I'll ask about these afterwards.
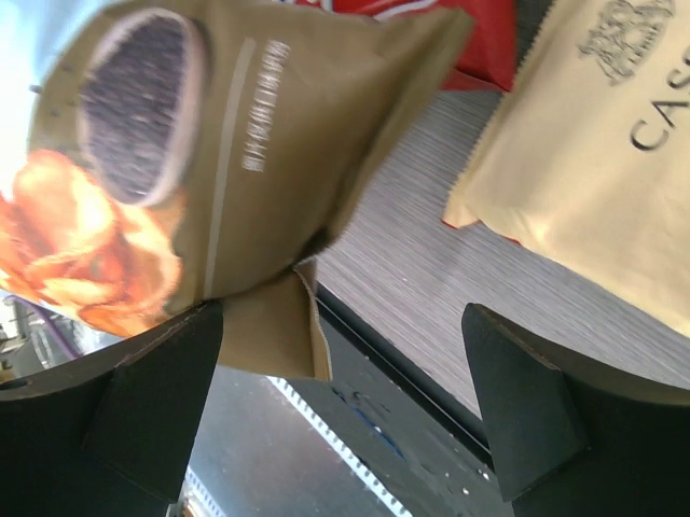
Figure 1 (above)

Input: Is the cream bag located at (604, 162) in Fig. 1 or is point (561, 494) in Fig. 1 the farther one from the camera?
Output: cream bag located at (604, 162) in Fig. 1
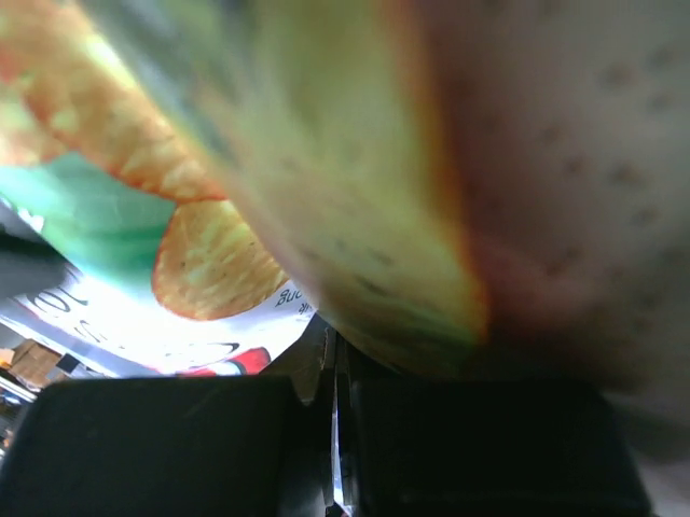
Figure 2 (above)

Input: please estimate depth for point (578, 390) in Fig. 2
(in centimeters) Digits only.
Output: 4.0
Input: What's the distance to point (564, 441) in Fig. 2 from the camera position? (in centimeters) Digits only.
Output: 3.7
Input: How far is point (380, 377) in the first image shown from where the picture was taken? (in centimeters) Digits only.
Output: 36.1
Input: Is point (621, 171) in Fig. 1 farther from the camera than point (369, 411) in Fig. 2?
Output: Yes.
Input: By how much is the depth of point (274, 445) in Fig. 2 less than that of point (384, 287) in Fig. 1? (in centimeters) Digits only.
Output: 29.7
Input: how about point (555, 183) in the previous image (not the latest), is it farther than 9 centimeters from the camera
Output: Yes.
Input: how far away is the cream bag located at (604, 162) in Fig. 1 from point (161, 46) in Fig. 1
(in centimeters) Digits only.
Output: 15.6
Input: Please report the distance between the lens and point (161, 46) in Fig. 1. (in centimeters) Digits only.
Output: 9.4
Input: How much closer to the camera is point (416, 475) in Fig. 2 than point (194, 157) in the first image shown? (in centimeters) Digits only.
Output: 6.5
